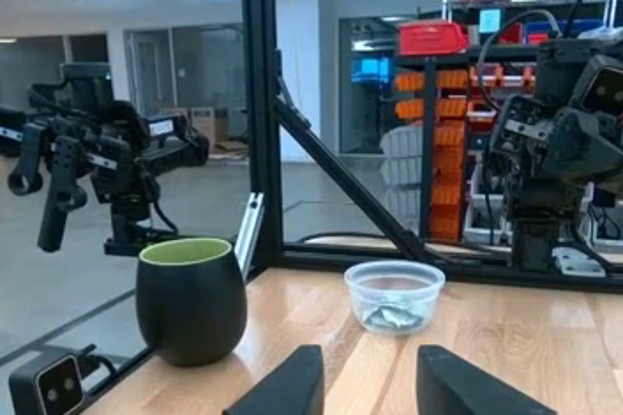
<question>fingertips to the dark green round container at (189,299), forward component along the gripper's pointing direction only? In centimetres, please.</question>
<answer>35.1</answer>
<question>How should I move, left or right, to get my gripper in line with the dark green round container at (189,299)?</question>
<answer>left</answer>
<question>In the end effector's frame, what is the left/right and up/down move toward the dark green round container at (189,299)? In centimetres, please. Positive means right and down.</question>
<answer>-11.5, 13.7</answer>
